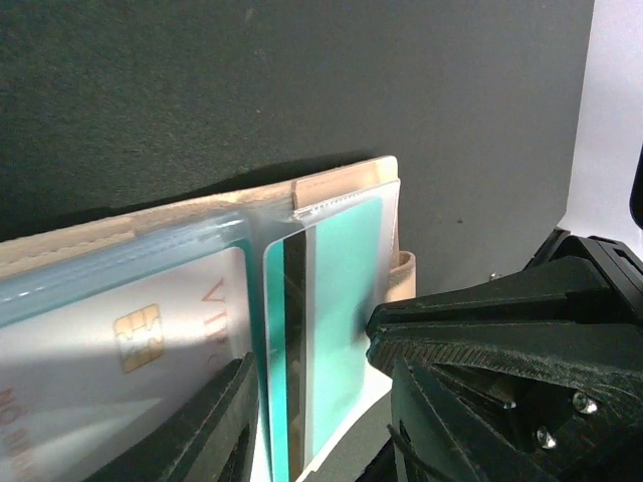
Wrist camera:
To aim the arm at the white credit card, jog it 0.040m left and 0.022m up.
